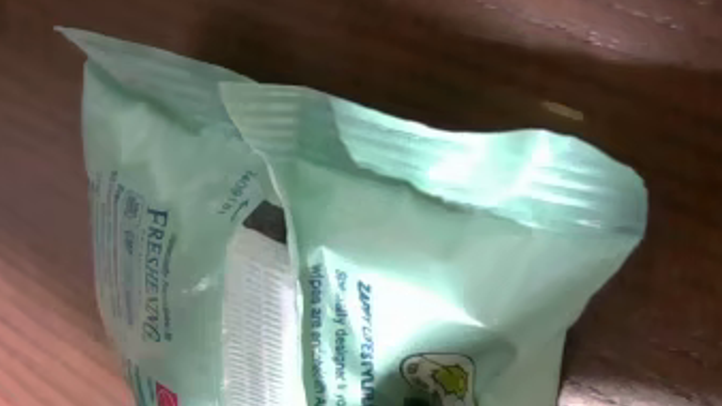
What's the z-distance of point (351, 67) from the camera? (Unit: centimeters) about 9.9 cm
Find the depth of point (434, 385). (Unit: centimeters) about 9.2 cm
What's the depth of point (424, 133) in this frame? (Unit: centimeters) about 8.8 cm
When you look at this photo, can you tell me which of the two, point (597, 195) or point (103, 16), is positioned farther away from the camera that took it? point (103, 16)
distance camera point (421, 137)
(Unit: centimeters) about 8.8 cm
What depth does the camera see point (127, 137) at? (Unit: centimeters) about 10.5 cm
